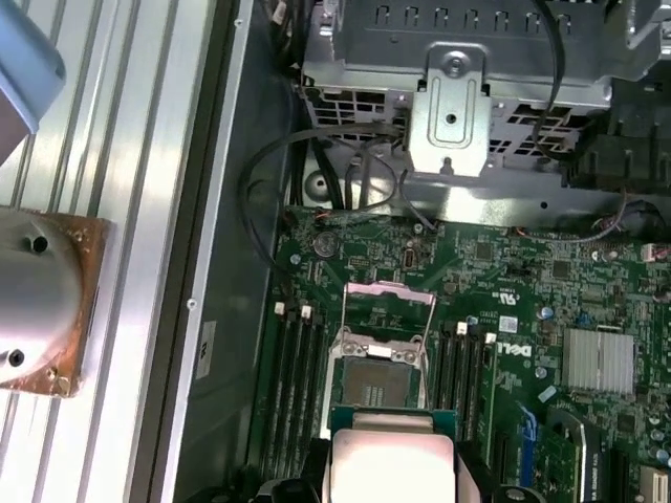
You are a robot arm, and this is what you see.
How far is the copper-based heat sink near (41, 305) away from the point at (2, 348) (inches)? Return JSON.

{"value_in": 1.6}

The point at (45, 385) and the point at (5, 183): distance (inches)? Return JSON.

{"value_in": 7.7}

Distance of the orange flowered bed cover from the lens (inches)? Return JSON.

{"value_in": null}

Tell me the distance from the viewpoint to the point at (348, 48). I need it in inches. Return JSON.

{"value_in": 10.5}

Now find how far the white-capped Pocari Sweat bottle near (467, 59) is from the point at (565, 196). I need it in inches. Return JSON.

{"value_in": null}

